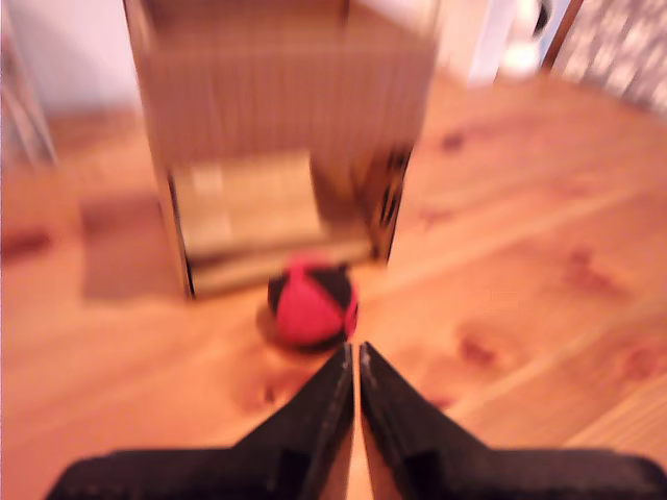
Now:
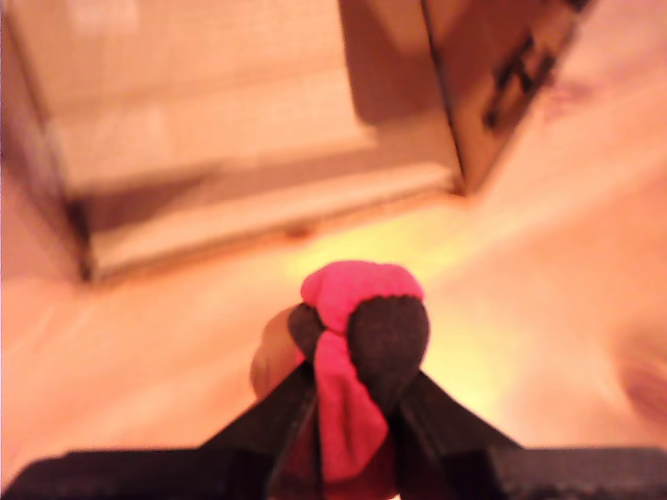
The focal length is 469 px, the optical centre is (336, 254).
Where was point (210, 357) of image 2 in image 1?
[245, 331]
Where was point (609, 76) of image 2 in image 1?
[465, 208]
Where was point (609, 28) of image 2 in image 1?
[468, 184]
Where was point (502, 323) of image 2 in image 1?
[395, 319]
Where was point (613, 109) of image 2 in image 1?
[465, 224]
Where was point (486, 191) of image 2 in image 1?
[391, 261]
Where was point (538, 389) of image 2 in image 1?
[411, 347]
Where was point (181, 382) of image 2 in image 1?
[232, 341]
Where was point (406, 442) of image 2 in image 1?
on the gripper
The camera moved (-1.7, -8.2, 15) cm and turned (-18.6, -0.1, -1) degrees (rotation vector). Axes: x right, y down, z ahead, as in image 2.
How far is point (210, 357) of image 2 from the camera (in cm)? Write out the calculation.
Same point in image 1: (245, 331)
Lens distortion: small
With the camera's turn undone = (245, 331) rotated by (18.6, 0.1, 1) degrees = (246, 176)
Disparity in y = 176 - 357 = -181 px
Pixels from centre = 176 - 254 = -78 px
Depth = (focal length * move down - pixels from centre * move ahead) / disparity = (469 * (-8.2) - (-78) * 15) / (-181) = (-3845.8 - (-1170)) / (-181) = -2675.8 / (-181) = 14.8 cm
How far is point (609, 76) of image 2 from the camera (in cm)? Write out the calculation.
Same point in image 1: (465, 208)
Lens distortion: small
With the camera's turn undone = (465, 208) rotated by (18.6, 0.1, 1) degrees = (480, 46)
Disparity in x = 480 - 609 = -129 px
Pixels from centre = 480 - 336 = 144 px
Depth = (focal length * move right - pixels from centre * move ahead) / disparity = (469 * (-1.7) - 144 * 15) / (-129) = (-797.3 - 2160) / (-129) = -2957.3 / (-129) = 22.9 cm
